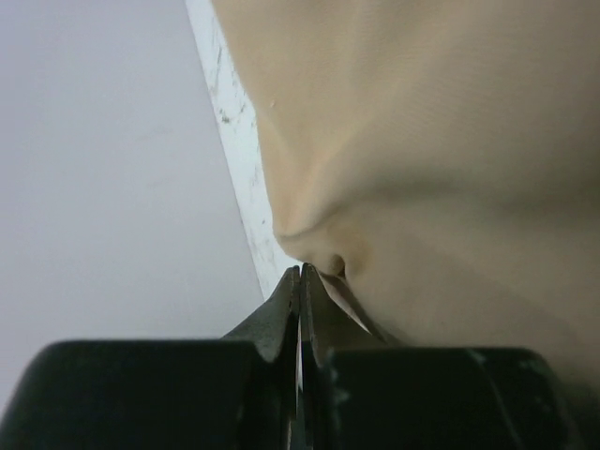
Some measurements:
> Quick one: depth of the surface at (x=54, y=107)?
31.8 cm
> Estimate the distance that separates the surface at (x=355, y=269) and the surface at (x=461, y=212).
4.5 cm
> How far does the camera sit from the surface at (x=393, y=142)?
8.7 cm
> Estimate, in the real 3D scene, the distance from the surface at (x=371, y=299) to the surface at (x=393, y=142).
5.3 cm
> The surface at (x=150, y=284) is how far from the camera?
39.3 cm
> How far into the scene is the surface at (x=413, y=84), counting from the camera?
8.0 cm
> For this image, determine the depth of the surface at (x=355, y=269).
12.1 cm
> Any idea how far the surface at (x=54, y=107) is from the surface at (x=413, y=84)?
34.8 cm
